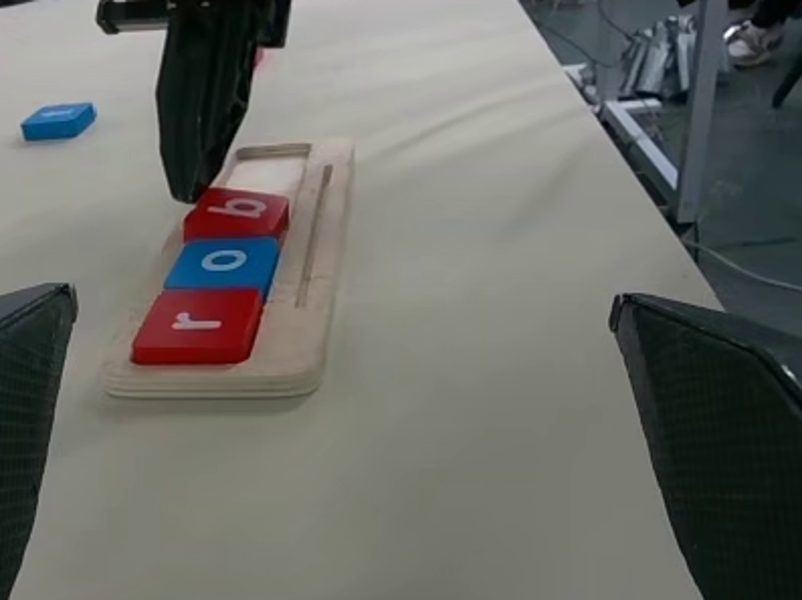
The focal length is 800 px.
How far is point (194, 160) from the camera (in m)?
0.285
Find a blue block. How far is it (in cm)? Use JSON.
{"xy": [59, 122], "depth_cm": 42.6}
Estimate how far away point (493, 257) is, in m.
0.265
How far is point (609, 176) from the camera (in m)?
0.306
